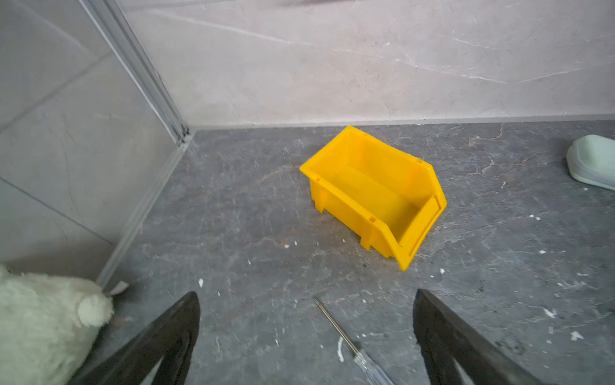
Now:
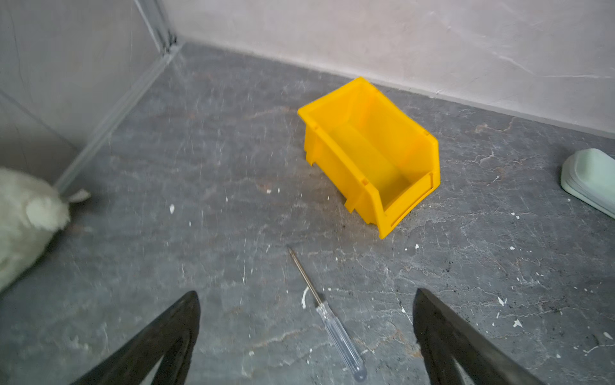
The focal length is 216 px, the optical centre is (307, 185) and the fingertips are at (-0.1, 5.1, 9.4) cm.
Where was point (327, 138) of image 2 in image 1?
[329, 186]
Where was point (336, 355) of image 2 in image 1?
out of view
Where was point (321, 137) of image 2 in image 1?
[324, 187]
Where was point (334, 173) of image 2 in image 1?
[343, 215]
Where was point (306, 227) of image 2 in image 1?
[328, 274]
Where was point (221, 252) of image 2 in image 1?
[252, 317]
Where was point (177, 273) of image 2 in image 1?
[213, 348]
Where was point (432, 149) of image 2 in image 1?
[429, 173]
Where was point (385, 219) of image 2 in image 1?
[401, 250]
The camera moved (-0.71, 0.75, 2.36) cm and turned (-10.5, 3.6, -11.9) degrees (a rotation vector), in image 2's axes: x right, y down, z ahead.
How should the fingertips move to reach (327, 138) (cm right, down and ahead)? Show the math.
Match in image 1: (329, 186)
Lens distortion: small, but non-square pixels can throw off triangulation
Depth ≈ 26.5 cm
Right of the camera ≈ 2.5 cm
Down from the camera ≈ -5.5 cm
Offset = (right, down, depth) - fingertips = (2.5, -5.5, 26.5) - (-0.1, 5.1, 9.4) = (2.6, -10.6, 17.1) cm
Is that point where the fingertips would close? no
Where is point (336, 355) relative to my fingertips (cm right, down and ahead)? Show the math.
Match in image 1: out of view, so can't triangulate
Depth ≈ 23.1 cm
Right of the camera ≈ 3.2 cm
Down from the camera ≈ 17.0 cm
Offset = (right, down, depth) - fingertips = (3.2, 17.0, 23.1) - (-0.1, 5.1, 9.4) = (3.3, 11.9, 13.7) cm
Is that point where the fingertips would close? no
